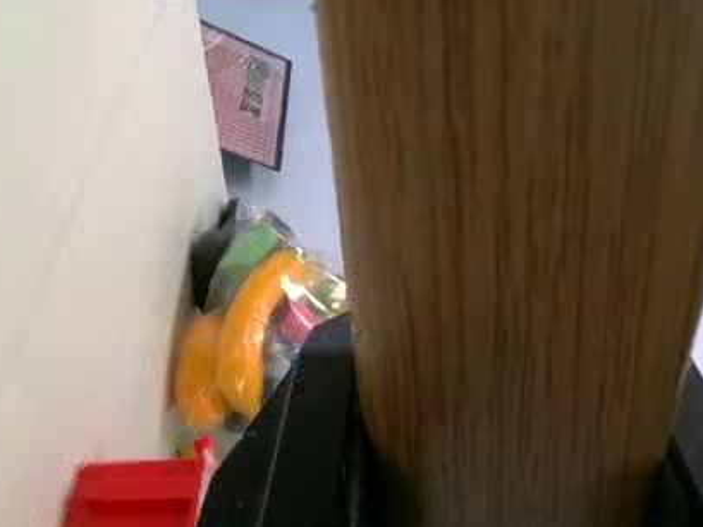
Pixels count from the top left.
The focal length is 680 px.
- I'm trying to tell which is farther from the camera, the spot at pixel column 607, row 443 or the spot at pixel column 268, row 306.
= spot at pixel column 268, row 306
- I'm trying to tell which is farther from the camera, the spot at pixel column 236, row 280 or the spot at pixel column 379, row 466.
= spot at pixel column 236, row 280
- How far from the camera would you say the spot at pixel column 533, row 136 is? (in mm) Just the number.
= 49
